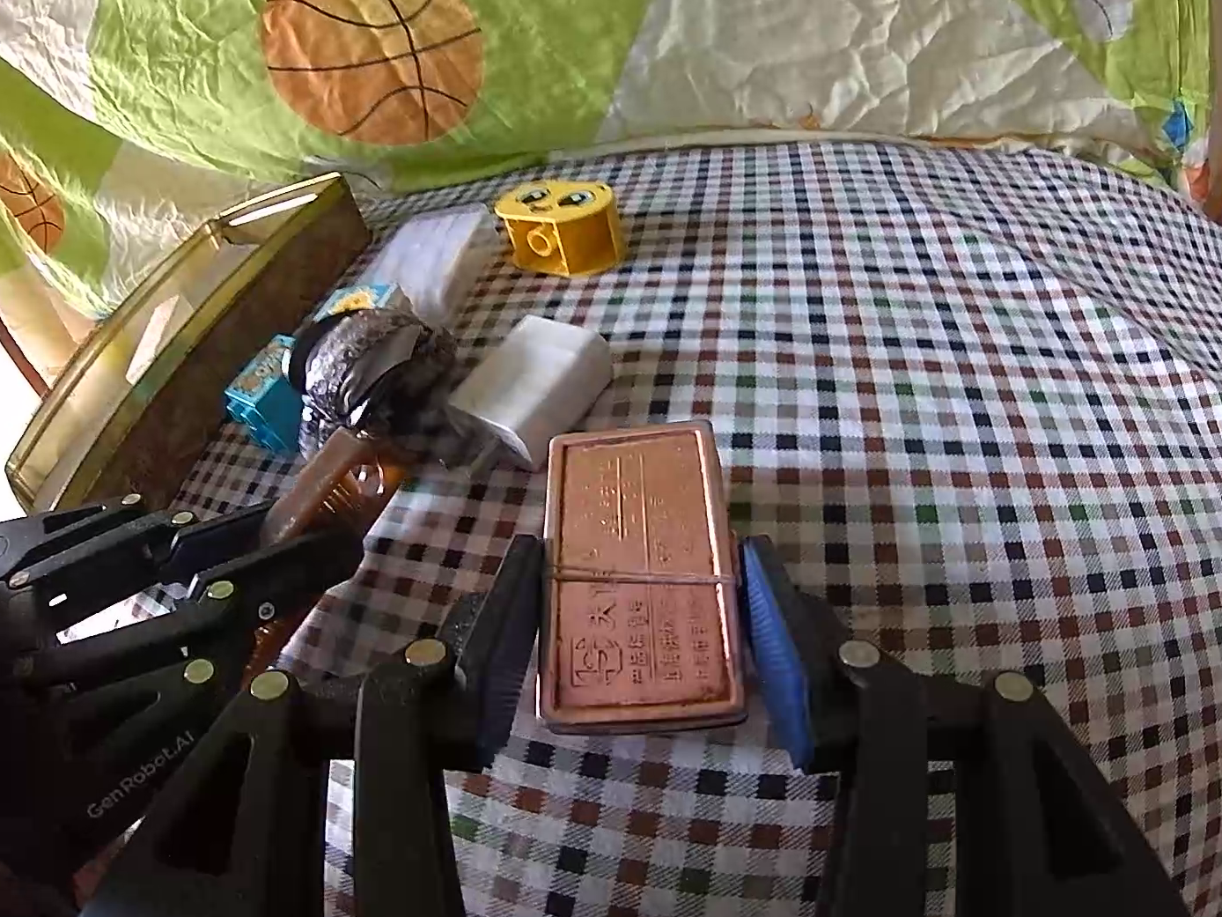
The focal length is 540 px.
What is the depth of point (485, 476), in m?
0.169
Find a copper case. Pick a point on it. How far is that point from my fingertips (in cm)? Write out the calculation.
Where the fingertips would meet: at (642, 557), depth ~ 12.9 cm
Copper case: at (638, 643), depth ~ 10.0 cm
Ahead = object depth - fingertip depth = 10.0 - 12.9 = -2.9 cm
Right of the fingertips ~ -0.1 cm
Down from the fingertips ~ 1.0 cm
Straight-line distance = sqrt(ahead**2 + right**2 + down**2) = sqrt((-2.9)**2 + (-0.1)**2 + 1.0**2) = 3.1 cm
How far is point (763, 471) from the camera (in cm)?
15.4
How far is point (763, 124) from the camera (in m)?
0.300
